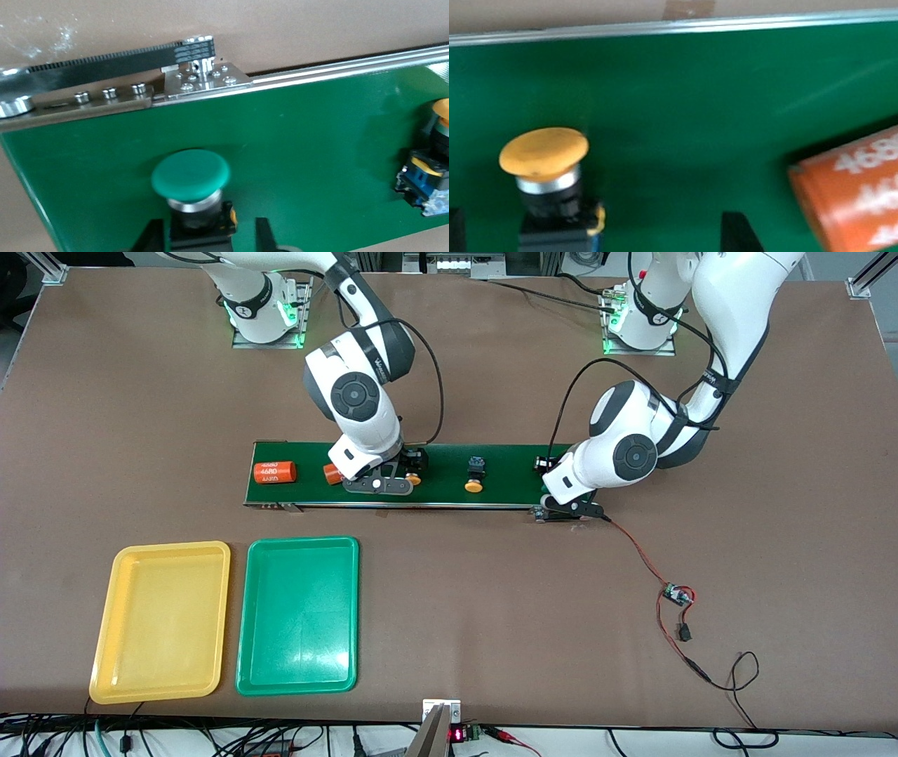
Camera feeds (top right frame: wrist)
Determine the left-right offset of the yellow button located at (550,209) from the fingertips. Give it in meters. Reply in plain English. The left/right displacement of the yellow button located at (550,209) relative to the tool tip is 0.022 m left.
